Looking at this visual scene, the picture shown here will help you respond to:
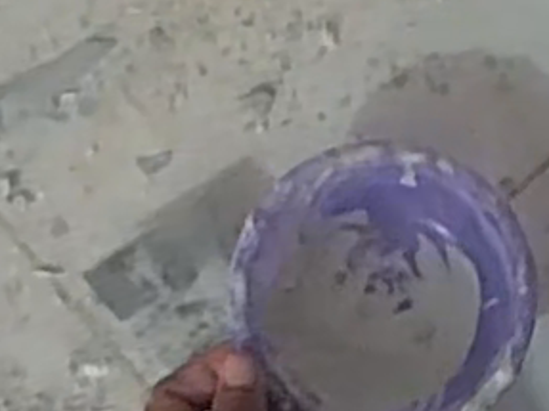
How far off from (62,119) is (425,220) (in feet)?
0.601

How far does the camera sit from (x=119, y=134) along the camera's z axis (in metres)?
0.631

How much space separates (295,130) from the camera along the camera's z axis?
2.001 feet

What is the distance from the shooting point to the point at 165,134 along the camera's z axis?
0.628 metres

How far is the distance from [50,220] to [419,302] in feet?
0.609

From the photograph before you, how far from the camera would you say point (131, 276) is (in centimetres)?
60.3

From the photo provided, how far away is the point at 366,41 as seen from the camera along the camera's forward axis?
0.599 m

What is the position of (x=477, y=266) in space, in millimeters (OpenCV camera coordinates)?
(93, 28, 582)

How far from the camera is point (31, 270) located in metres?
0.645

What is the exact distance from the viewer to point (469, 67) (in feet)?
1.928

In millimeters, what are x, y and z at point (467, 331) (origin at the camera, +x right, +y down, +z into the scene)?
(89, 58, 587)

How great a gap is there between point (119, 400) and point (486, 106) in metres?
0.232

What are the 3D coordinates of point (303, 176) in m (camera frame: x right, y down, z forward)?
(0.013, -0.012, 0.558)

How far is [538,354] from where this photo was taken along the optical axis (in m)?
0.589

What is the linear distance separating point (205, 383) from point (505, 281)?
0.136 m

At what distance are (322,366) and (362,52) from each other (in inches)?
5.83

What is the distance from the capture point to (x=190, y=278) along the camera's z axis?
1.956ft

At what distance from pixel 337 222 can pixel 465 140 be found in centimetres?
7.1
